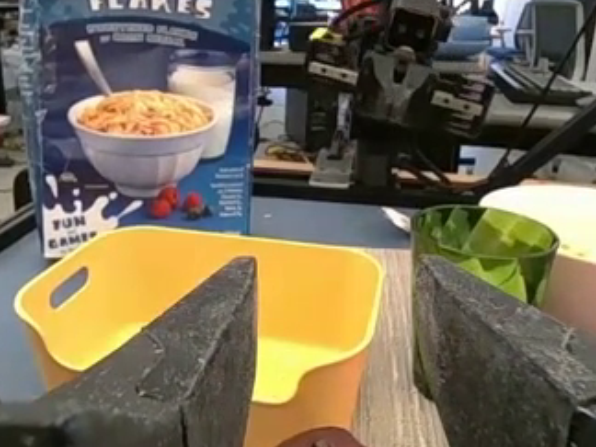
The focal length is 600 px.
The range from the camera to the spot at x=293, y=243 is 0.419 m.
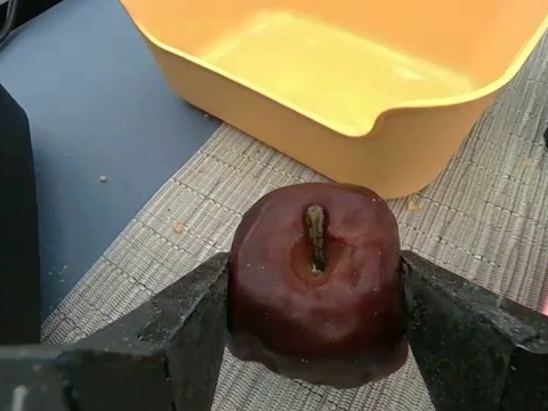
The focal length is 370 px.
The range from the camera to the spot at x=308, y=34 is 0.271 m.
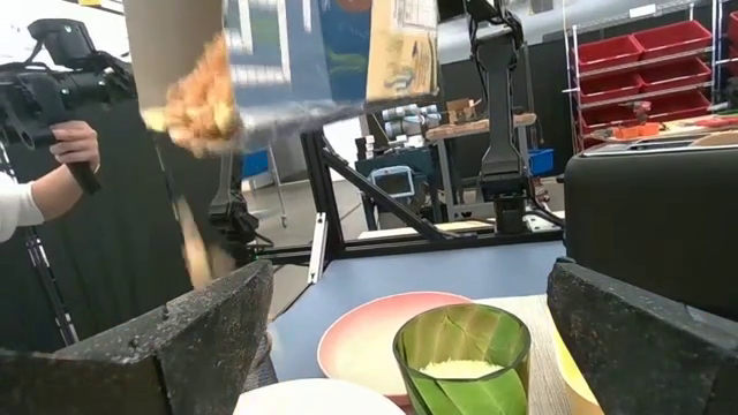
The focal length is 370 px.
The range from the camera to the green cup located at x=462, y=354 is 0.287 m.
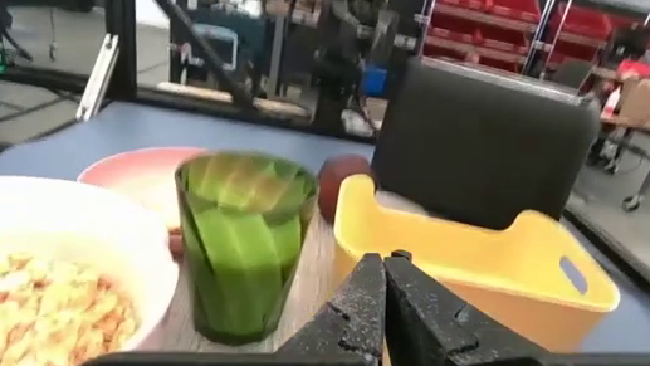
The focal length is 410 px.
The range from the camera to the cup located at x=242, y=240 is 0.224 m.
